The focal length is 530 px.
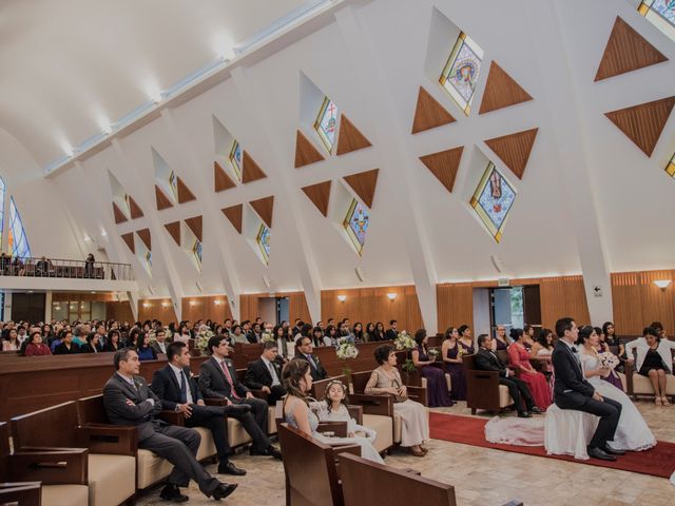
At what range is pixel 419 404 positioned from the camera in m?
5.70

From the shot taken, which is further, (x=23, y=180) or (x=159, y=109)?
(x=23, y=180)

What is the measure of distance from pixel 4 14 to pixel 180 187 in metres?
7.27

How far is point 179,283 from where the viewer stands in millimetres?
21750

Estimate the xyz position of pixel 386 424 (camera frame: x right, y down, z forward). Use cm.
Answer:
(49, 172, 535)

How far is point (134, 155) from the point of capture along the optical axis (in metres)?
19.6

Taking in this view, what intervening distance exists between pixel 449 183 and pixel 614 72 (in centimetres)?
405

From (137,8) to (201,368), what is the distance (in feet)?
36.5

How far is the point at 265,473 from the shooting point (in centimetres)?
491

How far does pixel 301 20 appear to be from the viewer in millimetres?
12328

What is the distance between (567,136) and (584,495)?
7.77 metres

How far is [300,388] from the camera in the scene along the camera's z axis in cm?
390

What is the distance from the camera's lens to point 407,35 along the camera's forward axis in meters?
11.5

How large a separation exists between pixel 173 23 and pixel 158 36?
0.80 metres

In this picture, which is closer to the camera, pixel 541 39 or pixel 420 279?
pixel 541 39

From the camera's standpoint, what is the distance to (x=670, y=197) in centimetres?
991

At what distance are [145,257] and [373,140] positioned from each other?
14191mm

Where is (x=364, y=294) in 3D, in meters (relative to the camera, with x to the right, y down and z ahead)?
(0.79, 1.23, 15.71)

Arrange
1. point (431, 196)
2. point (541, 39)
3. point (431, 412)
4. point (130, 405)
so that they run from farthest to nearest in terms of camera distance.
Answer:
point (431, 196), point (541, 39), point (431, 412), point (130, 405)

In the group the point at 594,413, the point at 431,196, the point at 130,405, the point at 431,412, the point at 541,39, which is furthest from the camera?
the point at 431,196

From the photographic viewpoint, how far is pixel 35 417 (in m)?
3.70

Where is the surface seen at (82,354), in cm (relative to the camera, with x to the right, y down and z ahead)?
(-423, 169, 886)

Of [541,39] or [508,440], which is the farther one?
[541,39]
